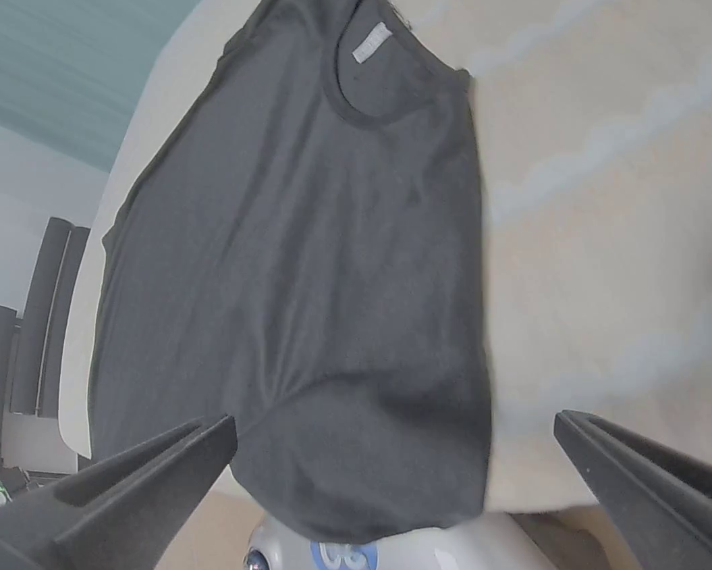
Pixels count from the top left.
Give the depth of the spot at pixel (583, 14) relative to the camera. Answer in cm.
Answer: Maybe 11.9 centimetres.
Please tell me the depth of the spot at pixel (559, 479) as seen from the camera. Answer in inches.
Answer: That's 4.3 inches.
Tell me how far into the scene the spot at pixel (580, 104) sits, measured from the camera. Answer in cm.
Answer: Looks like 11.7 centimetres.
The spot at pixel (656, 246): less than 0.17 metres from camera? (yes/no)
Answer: yes
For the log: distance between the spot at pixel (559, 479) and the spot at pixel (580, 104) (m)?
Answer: I'd say 0.151 metres.
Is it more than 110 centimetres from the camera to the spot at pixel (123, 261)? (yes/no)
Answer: no
